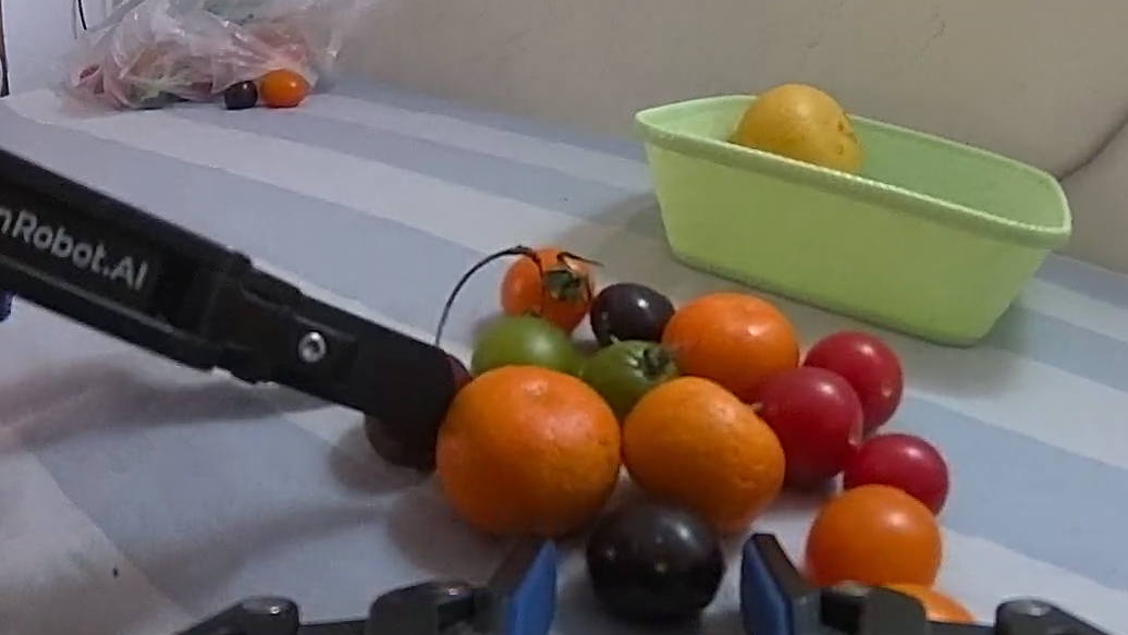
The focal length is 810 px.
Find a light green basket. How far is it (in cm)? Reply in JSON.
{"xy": [931, 240], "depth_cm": 26.1}
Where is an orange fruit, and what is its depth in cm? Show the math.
Position in the image: (526, 441)
Endpoints: (437, 445), (620, 456)
Size in the image = √((620 − 437)² + (456 − 445)²) = 183 px
Real size ≈ 3.9 cm
Depth = focal length × real size / size in the image = 810 × 3.9 / 183 = 17.3 cm
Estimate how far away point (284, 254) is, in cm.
29.5
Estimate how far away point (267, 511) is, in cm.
17.6
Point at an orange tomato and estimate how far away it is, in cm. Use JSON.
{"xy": [870, 535], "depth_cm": 15.8}
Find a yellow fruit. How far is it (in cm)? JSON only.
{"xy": [798, 122], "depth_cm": 36.6}
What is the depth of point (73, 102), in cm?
49.6
